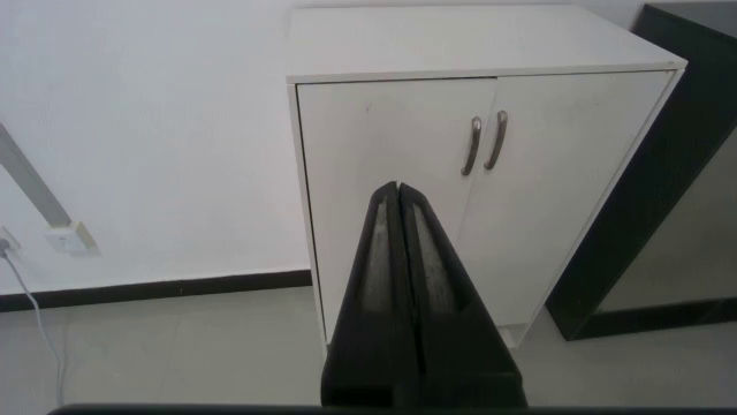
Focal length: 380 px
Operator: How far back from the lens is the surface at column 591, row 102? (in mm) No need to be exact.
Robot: 520mm
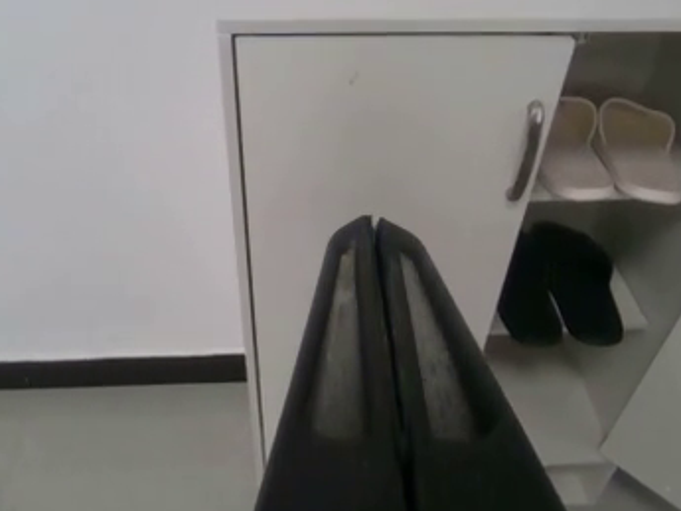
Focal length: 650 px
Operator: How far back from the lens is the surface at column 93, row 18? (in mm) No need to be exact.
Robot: 730mm
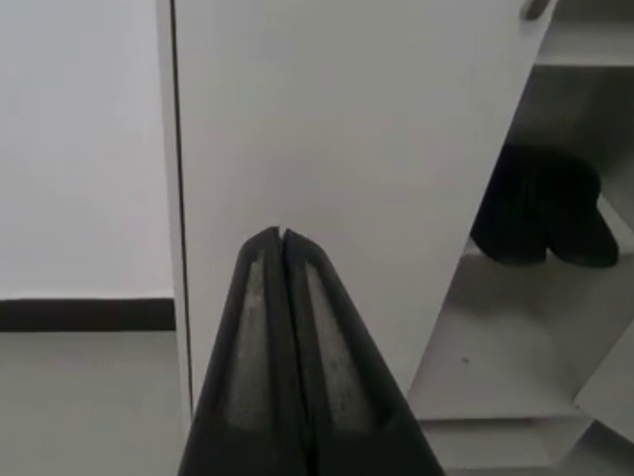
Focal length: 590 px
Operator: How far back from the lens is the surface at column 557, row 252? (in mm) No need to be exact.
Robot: 677mm
